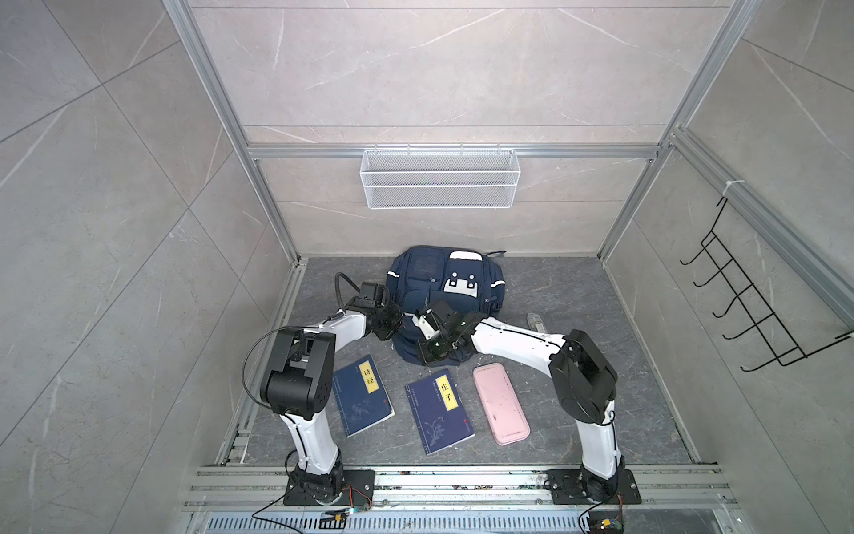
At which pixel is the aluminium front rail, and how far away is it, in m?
(371, 496), 0.738 m
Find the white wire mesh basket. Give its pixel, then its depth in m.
(442, 182), 0.901 m
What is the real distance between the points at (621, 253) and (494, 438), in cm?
82.7
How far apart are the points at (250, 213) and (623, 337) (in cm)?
121.2
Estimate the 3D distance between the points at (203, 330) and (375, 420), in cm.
47.6
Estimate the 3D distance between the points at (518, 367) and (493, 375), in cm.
9.6
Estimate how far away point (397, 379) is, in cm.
92.7
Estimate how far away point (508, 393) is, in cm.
86.9
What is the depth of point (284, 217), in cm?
114.0
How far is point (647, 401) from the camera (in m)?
0.89
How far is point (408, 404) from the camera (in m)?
0.88
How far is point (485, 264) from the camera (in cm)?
113.7
